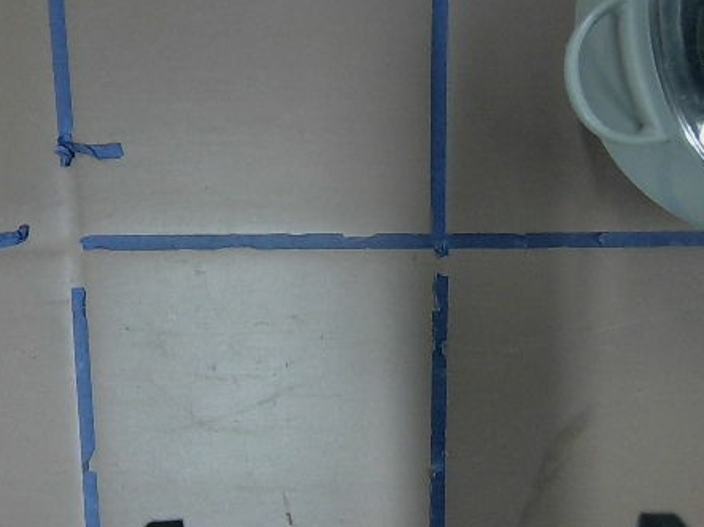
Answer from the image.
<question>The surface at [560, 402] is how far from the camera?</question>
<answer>49.3 cm</answer>
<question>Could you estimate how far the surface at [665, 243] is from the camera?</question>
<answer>47.5 cm</answer>
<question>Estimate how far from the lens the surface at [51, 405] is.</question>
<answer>50.1 cm</answer>
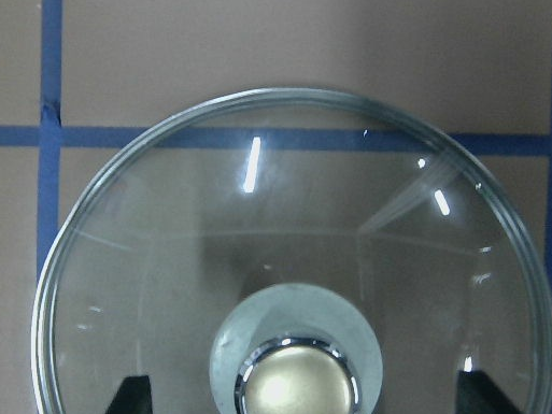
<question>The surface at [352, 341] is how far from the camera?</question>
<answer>19.1 cm</answer>
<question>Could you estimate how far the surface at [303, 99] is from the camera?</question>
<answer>23.0 cm</answer>
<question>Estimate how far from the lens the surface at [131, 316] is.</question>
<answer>23.6 cm</answer>
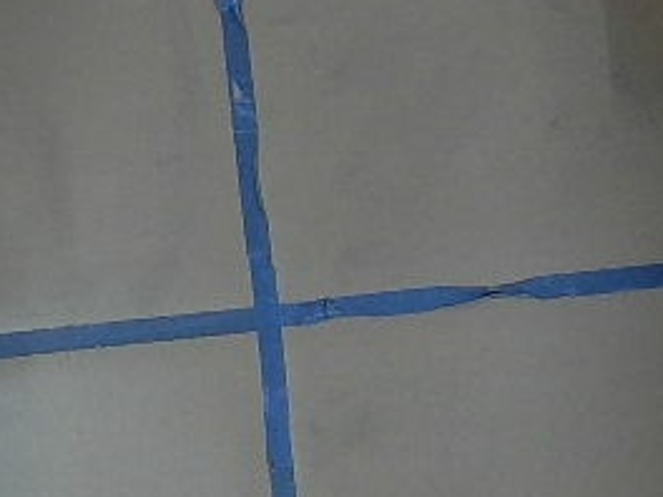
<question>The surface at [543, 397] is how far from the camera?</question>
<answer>49.2 cm</answer>
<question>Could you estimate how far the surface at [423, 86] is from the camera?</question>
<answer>48.0 cm</answer>
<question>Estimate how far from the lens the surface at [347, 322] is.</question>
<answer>48.1 cm</answer>
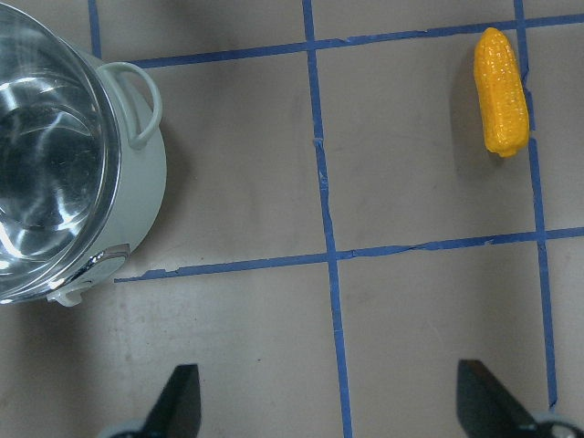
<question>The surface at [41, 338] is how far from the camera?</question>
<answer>48.3 cm</answer>
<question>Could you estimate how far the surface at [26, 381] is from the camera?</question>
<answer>48.4 cm</answer>
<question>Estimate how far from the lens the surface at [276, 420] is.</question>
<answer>48.2 cm</answer>
